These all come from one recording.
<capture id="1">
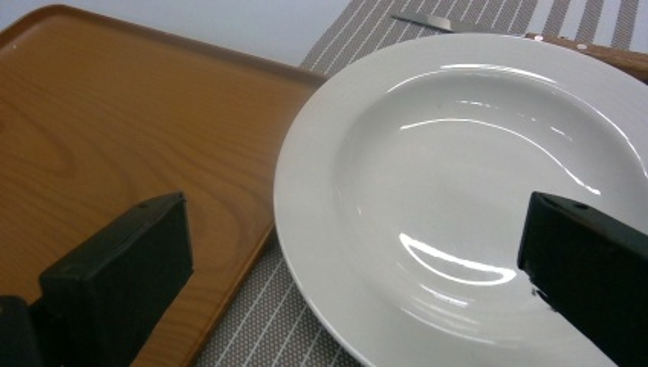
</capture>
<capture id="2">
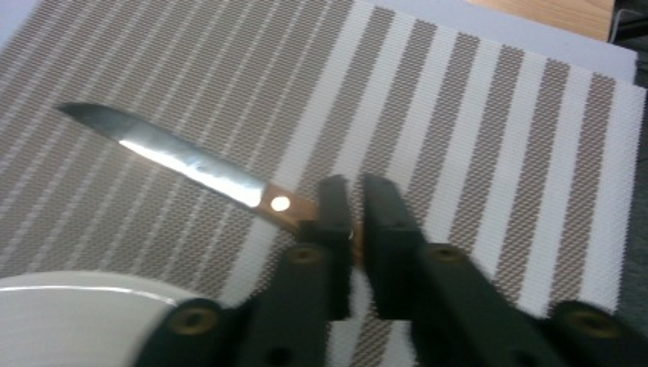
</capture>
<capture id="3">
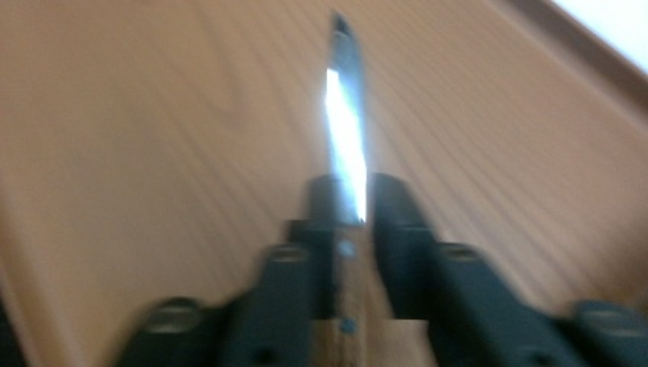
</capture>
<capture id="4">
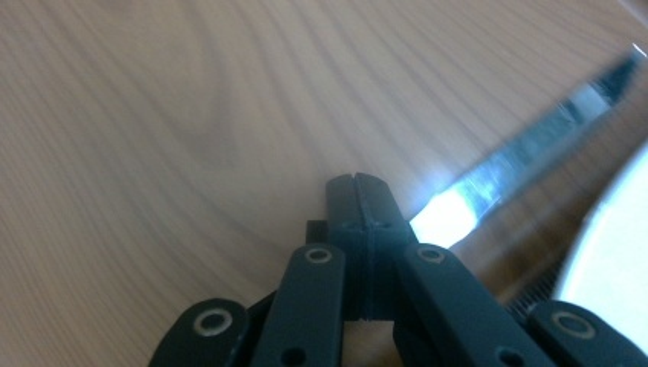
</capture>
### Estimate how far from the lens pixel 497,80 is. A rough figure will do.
11 centimetres

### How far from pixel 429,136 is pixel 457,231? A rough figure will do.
3 centimetres

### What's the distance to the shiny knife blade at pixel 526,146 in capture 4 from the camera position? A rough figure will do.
11 centimetres

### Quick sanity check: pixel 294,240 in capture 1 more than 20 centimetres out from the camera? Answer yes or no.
no

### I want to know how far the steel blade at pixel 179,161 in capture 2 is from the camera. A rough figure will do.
15 centimetres

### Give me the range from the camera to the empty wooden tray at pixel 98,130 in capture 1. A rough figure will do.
26 centimetres

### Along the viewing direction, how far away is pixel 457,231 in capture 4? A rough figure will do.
11 centimetres

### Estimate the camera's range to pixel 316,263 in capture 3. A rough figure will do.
8 centimetres

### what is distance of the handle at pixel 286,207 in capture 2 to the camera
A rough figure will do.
14 centimetres

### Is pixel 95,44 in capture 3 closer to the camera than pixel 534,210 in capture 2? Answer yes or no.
no

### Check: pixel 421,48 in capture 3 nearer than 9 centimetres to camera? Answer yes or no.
no

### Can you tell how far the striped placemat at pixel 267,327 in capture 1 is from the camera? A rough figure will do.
17 centimetres

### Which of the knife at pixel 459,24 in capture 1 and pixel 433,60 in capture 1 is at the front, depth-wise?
pixel 433,60 in capture 1

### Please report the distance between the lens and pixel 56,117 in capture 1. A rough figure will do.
27 centimetres

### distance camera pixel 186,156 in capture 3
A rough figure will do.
16 centimetres

